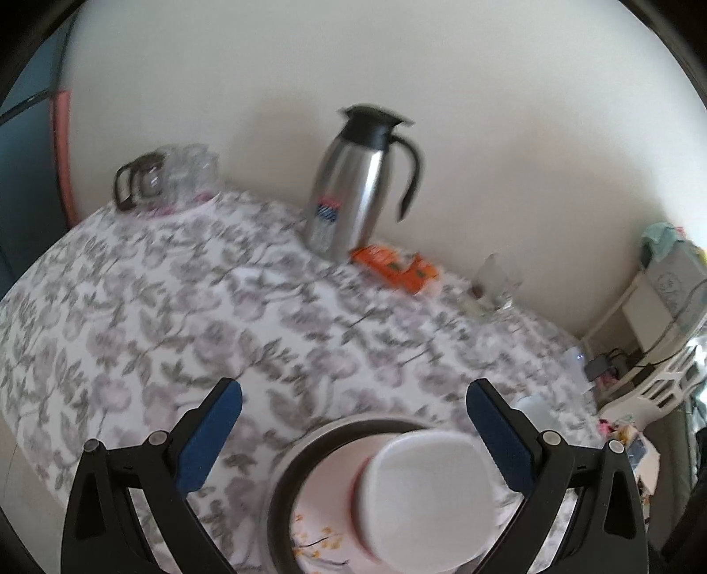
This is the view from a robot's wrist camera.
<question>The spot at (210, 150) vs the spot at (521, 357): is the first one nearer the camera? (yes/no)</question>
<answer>No</answer>
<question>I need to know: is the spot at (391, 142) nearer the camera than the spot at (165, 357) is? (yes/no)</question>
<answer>No</answer>
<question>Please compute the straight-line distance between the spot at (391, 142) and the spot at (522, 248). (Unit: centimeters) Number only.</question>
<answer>39.0</answer>
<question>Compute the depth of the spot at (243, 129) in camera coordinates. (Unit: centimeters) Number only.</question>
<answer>50.1</answer>
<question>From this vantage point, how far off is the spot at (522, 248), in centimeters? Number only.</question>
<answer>52.7</answer>
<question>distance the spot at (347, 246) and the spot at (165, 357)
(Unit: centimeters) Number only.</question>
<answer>33.8</answer>
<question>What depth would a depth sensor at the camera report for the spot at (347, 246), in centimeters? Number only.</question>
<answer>46.4</answer>
